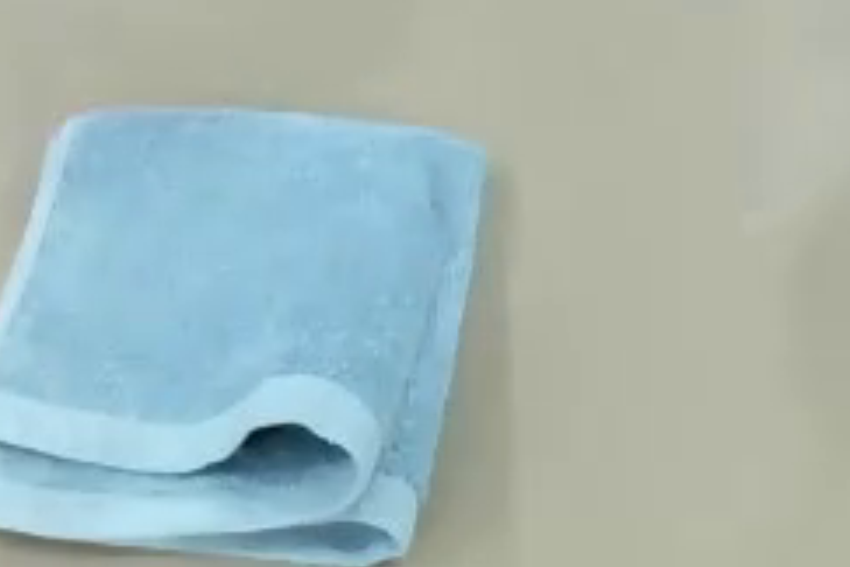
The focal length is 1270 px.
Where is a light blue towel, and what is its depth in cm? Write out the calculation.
Location: (211, 369)
Opposite edges: (1, 303), (452, 360)
Apparent size = sqrt((452 - 1)^2 + (360 - 303)^2) = 455 px
Actual size: about 17.0 cm
Depth = focal length * actual size / apparent size = 1270 * 17.0 / 455 = 47.5 cm
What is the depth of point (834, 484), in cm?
40.4
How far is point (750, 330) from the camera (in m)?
0.440
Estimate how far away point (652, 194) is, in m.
0.477
